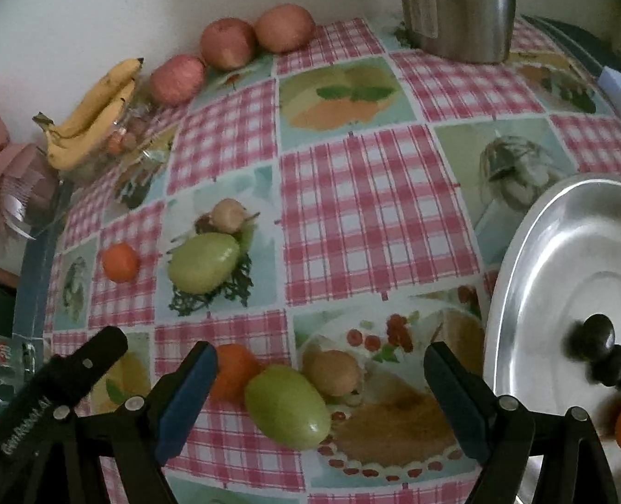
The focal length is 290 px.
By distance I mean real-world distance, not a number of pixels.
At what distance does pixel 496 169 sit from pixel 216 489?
305 mm

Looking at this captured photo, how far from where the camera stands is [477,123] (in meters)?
0.180

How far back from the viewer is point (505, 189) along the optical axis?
0.157 meters

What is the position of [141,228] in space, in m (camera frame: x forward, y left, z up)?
(0.251, 0.172, 0.026)

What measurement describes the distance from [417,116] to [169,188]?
23.7cm

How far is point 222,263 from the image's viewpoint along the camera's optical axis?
0.573 feet

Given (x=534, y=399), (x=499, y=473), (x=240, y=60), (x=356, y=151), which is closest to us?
(x=499, y=473)

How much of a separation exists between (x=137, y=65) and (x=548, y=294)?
0.493 meters

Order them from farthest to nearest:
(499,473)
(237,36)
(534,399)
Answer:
(237,36) > (534,399) > (499,473)

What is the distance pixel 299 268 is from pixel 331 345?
53 mm

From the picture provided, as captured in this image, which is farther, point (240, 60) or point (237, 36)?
point (240, 60)

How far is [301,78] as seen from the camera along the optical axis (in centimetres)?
25.5

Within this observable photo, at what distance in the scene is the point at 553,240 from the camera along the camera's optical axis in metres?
0.128

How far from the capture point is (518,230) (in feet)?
0.385

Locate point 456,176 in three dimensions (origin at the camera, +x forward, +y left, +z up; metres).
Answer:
(0.171, -0.099, 0.053)

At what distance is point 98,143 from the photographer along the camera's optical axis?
0.287 meters

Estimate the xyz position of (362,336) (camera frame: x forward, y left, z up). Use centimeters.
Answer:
(15.6, -3.0, -4.8)

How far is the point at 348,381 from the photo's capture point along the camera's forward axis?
134 millimetres

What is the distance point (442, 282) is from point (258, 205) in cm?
14.1

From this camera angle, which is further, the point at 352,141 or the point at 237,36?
the point at 237,36

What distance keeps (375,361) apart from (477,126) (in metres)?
0.190

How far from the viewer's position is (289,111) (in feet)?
0.780

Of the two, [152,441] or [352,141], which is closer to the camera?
[152,441]
